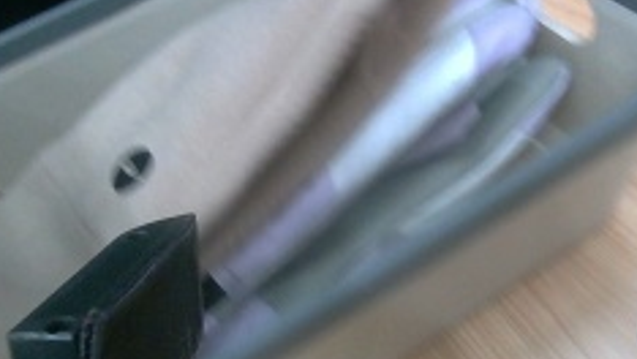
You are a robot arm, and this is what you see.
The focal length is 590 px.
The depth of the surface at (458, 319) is 225 mm.
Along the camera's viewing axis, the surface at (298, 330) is 151 mm out.
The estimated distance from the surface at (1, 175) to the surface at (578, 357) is 265 mm.
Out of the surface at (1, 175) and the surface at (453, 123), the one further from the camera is the surface at (1, 175).
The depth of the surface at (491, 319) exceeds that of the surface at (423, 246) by 71 mm.
